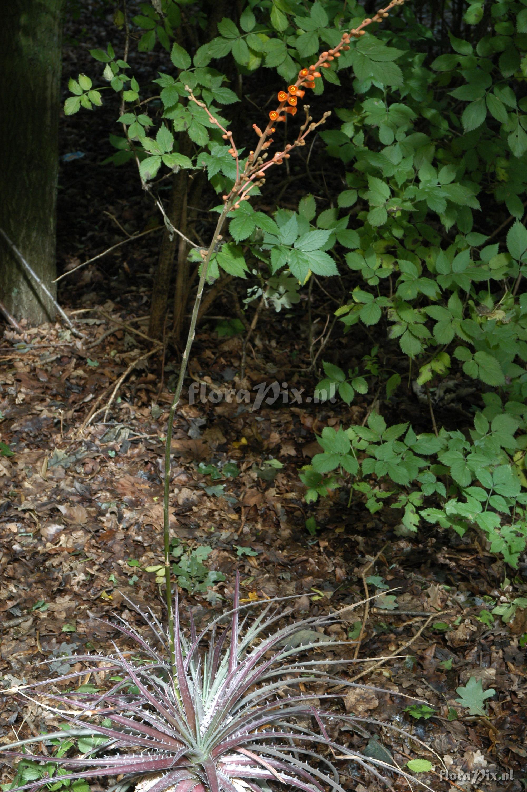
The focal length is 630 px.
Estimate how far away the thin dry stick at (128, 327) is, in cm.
366.3
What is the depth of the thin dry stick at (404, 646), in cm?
227.9
